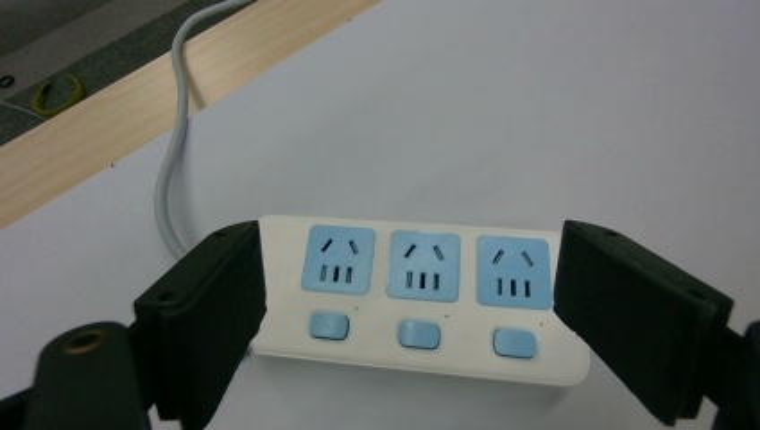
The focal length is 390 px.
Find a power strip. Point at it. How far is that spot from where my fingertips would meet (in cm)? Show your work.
Where the fingertips would meet: at (413, 241), depth: about 11.4 cm
Power strip: at (420, 298), depth: about 18.3 cm
Ahead = object depth - fingertip depth = 18.3 - 11.4 = 6.9 cm
Right of the fingertips: about 0.9 cm
Down from the fingertips: about 3.1 cm
Total distance = sqrt(ahead^2 + right^2 + down^2) = sqrt(6.9^2 + 0.9^2 + 3.1^2) = 7.6 cm
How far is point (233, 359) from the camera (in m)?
0.081
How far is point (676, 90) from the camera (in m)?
0.255
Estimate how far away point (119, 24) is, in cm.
141.5
